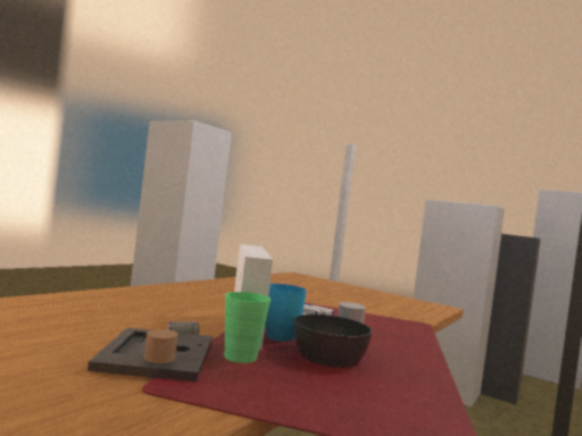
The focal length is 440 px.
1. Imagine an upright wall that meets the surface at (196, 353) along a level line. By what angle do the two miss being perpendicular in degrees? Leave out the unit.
1
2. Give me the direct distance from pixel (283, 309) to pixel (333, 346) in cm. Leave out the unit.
13
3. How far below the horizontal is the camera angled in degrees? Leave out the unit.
1
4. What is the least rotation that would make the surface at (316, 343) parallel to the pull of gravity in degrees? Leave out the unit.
11
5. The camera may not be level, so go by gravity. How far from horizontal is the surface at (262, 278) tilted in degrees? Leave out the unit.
90
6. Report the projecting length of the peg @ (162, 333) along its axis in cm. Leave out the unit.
3
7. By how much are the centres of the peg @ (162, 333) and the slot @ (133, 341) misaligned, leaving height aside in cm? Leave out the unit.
7
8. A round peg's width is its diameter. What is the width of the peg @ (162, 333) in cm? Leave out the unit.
4
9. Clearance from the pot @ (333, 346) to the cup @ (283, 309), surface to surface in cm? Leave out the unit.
1
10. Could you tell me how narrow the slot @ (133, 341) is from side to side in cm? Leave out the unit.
3
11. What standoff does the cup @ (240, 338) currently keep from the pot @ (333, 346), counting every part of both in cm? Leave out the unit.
6
